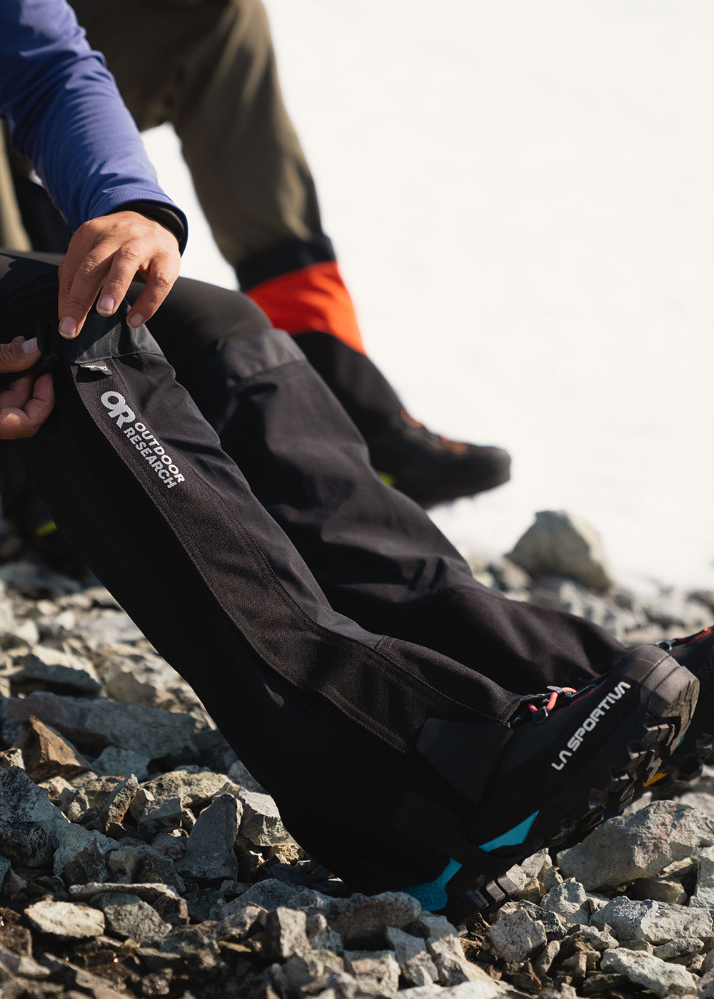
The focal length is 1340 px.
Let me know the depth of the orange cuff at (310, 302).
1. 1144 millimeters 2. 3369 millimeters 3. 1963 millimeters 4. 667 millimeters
3.
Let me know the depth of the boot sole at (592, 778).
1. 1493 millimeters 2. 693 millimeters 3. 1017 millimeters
3.
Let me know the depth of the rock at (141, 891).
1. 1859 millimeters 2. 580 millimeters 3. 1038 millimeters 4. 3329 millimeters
3.
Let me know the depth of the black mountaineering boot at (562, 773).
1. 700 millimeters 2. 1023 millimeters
2.
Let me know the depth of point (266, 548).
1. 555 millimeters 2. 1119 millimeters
2.
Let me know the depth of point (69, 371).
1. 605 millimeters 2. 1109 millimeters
2.
